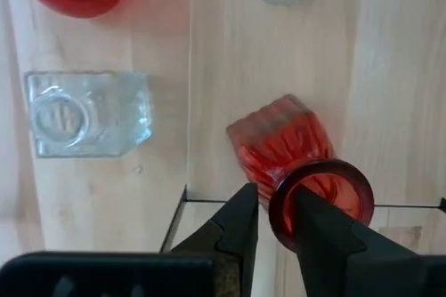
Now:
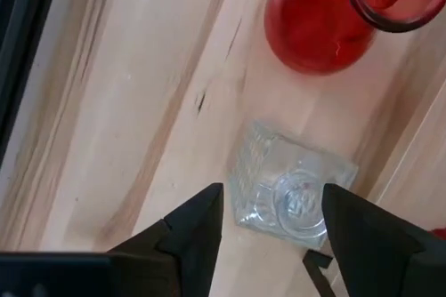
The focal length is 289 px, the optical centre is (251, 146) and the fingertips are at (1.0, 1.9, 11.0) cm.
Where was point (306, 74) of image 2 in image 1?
[98, 15]
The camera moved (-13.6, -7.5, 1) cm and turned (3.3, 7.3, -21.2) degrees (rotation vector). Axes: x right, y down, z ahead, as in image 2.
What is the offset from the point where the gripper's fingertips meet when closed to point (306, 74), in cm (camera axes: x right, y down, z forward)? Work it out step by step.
In image 1: (98, 15)
Lens distortion: small
Corrected for the turn = (98, 15) rotated by (-3.3, -7.3, 21.2) degrees = (113, -28)
Parallax in x = 113 − 306 = -193 px
Pixels from centre = 113 − 251 = -138 px
Depth = (focal length × move right − pixels from centre × move ahead) / parallax = (289 × (-13.6) − (-138) × 1) / (-193) = (-3930.4 − (-138)) / (-193) = -3792.4 / (-193) = 19.6 cm
Right of the camera = (x − centre x) × depth / focal length = (306 − 251) × 19.6 / 289 = 3.7 cm
Down from the camera = (y − centre y) × depth / focal length = (74 − 146) × 19.6 / 289 = -4.9 cm
From the fingertips = (right, down, depth) − fingertips = (3.7, -4.9, 19.6) − (1.0, 1.9, 11.0) = (2.7, -6.8, 8.6) cm
Between the fingers? no
